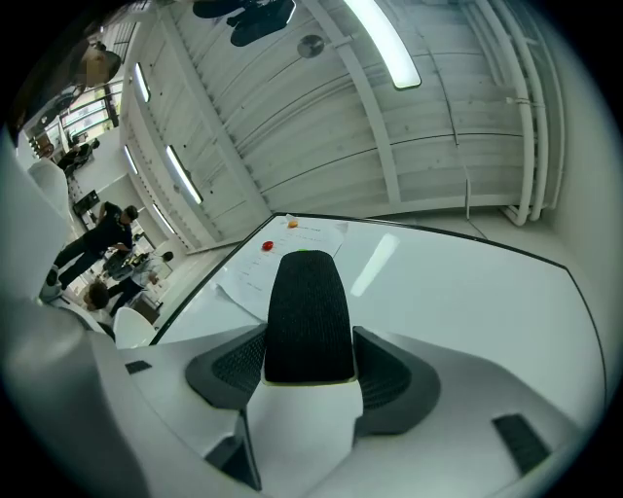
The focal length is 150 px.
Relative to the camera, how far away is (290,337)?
8.6 cm

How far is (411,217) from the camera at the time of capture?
49.43 inches

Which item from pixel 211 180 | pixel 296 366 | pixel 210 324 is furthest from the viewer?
pixel 211 180

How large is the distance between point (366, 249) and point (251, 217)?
237.3cm

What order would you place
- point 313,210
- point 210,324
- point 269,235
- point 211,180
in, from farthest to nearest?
1. point 211,180
2. point 313,210
3. point 269,235
4. point 210,324

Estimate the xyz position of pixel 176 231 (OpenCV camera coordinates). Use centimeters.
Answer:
(-465.3, -69.5, 401.5)

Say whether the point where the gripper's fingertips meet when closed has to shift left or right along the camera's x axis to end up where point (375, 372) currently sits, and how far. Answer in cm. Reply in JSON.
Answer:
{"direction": "right", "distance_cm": 4.3}

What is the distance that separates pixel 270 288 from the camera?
26.2 cm

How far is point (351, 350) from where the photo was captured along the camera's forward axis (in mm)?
82

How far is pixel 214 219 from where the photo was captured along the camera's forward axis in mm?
2826

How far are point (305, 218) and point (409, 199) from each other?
1.285m

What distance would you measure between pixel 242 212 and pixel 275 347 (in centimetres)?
262.0

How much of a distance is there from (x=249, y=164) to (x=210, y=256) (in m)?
2.719

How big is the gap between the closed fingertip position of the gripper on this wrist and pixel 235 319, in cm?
17.6

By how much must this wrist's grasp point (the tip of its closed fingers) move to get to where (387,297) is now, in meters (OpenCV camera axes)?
(0.128, 0.019, 0.105)

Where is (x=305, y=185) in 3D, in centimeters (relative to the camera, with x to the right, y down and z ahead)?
(-6.9, -77.8, 162.0)

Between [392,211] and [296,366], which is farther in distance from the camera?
[392,211]

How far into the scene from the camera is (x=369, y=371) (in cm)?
7.0

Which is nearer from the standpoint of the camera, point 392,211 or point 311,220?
point 311,220

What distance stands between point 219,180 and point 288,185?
1.324 m

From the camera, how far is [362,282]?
242 millimetres

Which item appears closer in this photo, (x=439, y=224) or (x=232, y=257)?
(x=232, y=257)

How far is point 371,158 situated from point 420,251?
4.218 ft

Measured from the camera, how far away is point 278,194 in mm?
1840

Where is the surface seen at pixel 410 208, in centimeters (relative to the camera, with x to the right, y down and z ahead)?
(89.3, -39.1, 114.9)

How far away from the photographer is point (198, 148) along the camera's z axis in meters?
1.747

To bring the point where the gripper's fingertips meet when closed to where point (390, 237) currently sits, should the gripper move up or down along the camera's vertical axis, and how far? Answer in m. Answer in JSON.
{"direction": "up", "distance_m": 0.087}
